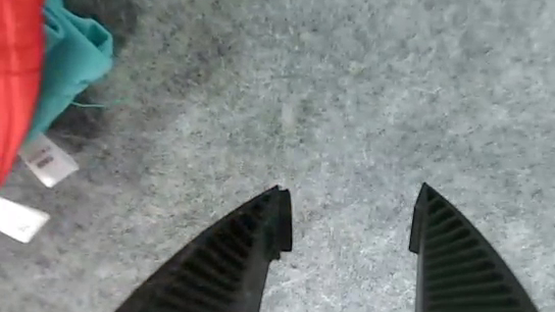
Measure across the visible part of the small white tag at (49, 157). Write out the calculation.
True size ≈ 1.1 cm
Endpoints: (34, 174), (59, 148)
Apparent size = sqrt((59 - 34)^2 + (174 - 148)^2) = 36 px
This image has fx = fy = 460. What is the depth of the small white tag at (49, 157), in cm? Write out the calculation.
Depth = focal length * true size / apparent size = 460 * 1.1 / 36 = 14.1 cm
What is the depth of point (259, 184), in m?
0.163
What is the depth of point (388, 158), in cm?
15.9
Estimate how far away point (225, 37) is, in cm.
14.2
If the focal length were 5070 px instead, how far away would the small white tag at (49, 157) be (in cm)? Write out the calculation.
Depth = focal length * true size / apparent size = 5070 * 1.1 / 36 = 154.9 cm
